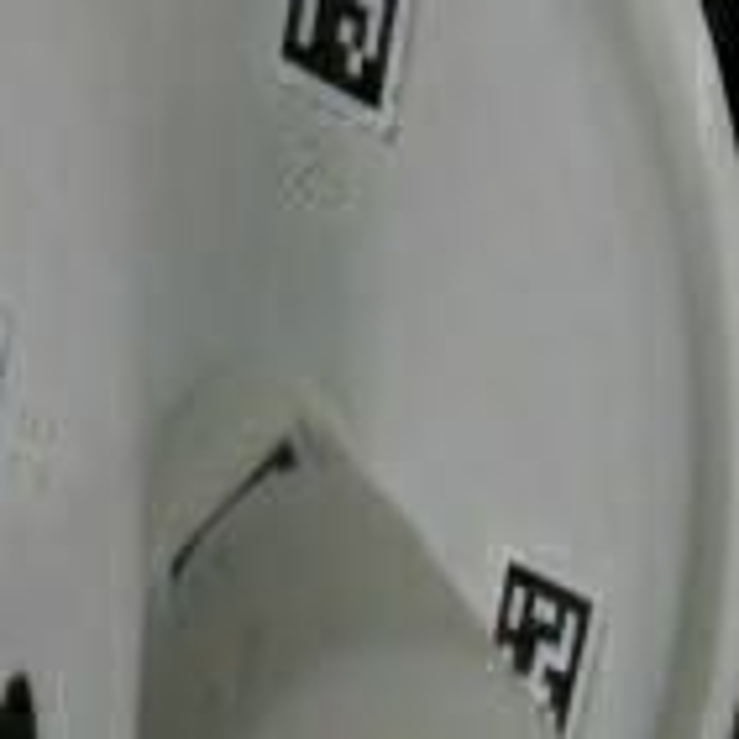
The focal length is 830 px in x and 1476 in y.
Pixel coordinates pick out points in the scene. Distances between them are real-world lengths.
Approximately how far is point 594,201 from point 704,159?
0.069 feet

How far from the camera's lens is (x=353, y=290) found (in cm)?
16.3

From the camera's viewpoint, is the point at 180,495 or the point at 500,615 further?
the point at 500,615

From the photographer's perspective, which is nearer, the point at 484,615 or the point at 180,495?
the point at 180,495

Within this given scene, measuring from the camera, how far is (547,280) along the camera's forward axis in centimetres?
17.3

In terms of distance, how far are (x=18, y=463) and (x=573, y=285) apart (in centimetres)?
11.2

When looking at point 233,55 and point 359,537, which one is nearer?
point 359,537

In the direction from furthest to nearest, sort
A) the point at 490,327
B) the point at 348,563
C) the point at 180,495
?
the point at 490,327
the point at 180,495
the point at 348,563

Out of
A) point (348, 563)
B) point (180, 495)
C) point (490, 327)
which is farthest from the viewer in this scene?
point (490, 327)

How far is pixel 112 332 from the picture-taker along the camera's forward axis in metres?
0.153

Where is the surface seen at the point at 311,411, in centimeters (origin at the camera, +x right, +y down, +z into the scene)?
(-1.1, 0.5, 15.9)

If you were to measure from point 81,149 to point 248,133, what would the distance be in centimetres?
3.1

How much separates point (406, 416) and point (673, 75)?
0.064 m

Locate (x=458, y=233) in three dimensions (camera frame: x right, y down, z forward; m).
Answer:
(0.018, -0.015, 0.167)

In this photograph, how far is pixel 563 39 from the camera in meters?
0.166

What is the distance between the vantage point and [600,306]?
0.176m

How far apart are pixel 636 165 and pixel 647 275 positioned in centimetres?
1.3

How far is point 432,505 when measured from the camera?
0.567 ft

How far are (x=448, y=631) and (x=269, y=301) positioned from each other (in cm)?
9.2

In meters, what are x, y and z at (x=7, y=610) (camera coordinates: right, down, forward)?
(-0.068, 0.025, 0.153)

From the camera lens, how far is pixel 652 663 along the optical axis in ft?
0.615

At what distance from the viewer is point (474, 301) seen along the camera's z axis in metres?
0.169

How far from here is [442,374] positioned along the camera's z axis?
170mm
